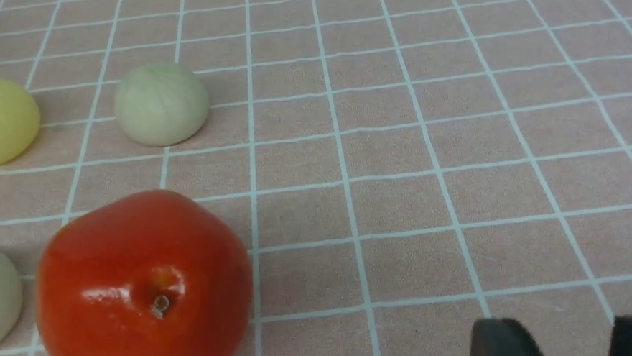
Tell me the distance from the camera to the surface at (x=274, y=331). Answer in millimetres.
272
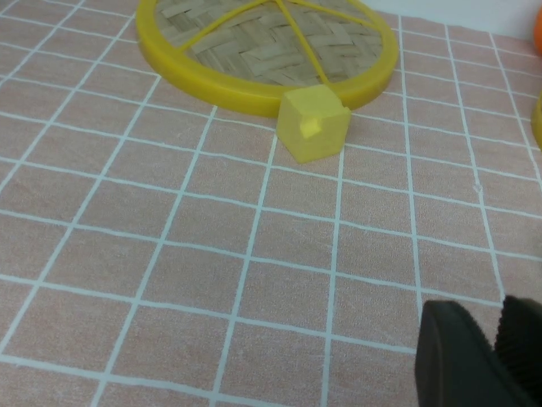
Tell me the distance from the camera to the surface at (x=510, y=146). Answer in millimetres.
415
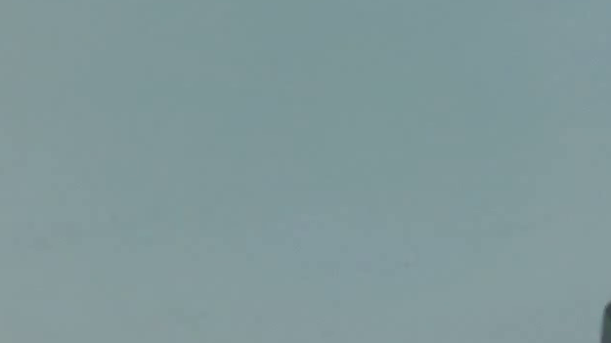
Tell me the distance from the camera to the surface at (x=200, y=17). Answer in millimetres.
359
